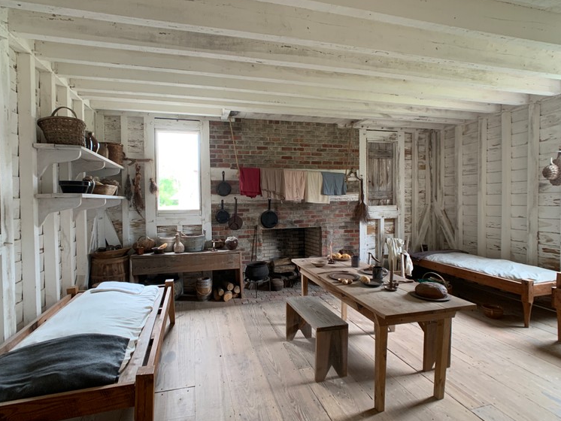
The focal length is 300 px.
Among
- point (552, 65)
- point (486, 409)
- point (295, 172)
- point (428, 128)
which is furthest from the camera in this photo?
point (428, 128)

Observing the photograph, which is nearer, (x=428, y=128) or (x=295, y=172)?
(x=295, y=172)

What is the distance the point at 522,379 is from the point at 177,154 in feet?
15.6

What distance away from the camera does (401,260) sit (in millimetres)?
3080

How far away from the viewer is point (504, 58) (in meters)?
2.93

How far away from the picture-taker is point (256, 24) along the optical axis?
2.18 m

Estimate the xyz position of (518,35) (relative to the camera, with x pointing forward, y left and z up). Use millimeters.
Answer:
(2356, -1841, 1351)

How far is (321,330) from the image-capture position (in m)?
2.34

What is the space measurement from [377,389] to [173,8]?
2966 millimetres

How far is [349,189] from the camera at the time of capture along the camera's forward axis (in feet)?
17.5

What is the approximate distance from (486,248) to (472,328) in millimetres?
2056

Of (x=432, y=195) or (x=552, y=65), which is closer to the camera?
(x=552, y=65)

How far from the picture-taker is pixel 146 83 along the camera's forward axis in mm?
3271

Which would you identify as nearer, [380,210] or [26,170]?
[26,170]

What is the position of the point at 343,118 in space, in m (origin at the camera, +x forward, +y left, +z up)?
(4.94, -1.03, 1.52)

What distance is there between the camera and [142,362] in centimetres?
178

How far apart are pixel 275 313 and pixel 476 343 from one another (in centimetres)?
220

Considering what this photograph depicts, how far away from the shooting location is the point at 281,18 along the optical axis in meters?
2.23

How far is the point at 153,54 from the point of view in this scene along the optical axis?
8.84 feet

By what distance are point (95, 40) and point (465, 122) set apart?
5.43 meters

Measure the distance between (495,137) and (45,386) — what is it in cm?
595

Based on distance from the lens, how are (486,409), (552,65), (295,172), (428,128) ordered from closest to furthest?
(486,409), (552,65), (295,172), (428,128)

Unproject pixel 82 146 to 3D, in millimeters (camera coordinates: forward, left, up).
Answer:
(2503, 1695, 547)
